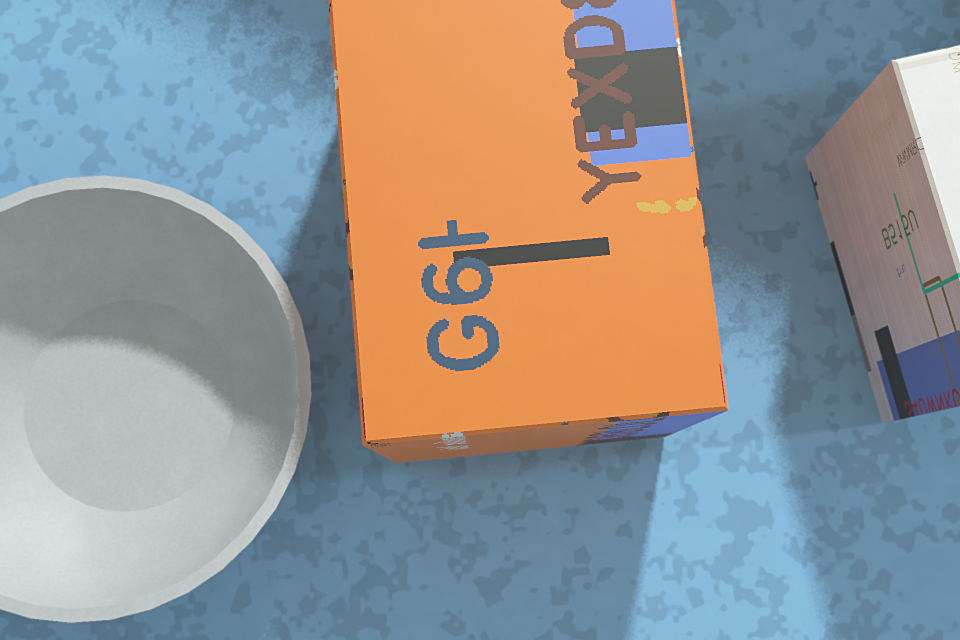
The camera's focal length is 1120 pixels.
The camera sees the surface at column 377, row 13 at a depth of 9.0 inches.
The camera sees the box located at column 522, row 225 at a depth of 8.7 inches.
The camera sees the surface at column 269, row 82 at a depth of 12.2 inches.
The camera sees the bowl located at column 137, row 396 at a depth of 11.5 inches.
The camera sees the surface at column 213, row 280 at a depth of 11.3 inches.
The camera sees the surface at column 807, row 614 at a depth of 11.2 inches.
